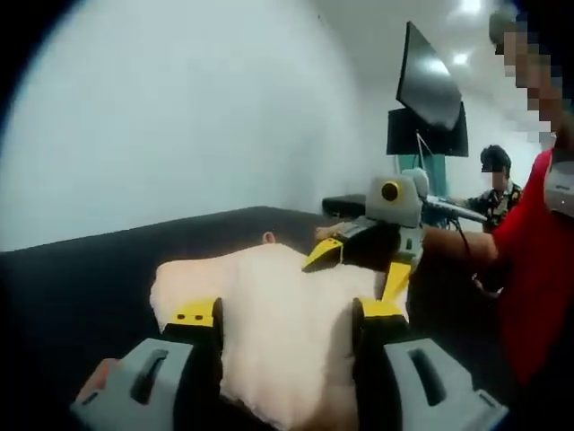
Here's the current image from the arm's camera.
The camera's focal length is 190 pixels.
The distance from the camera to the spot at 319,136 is 106.5 centimetres.
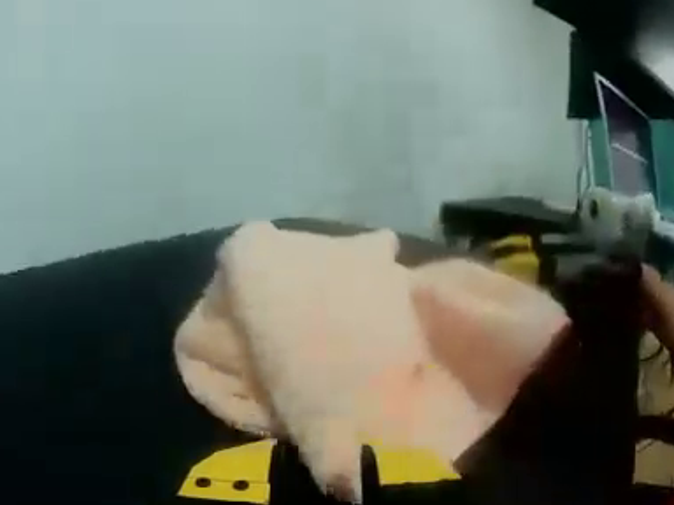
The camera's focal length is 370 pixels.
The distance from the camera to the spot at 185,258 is 49.2 centimetres.
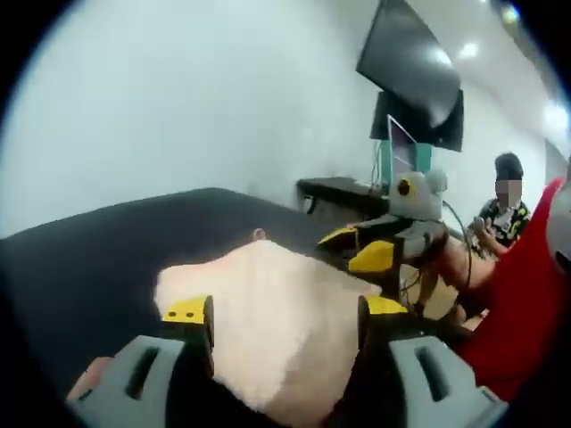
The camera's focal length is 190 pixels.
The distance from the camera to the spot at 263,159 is 90.0 centimetres.
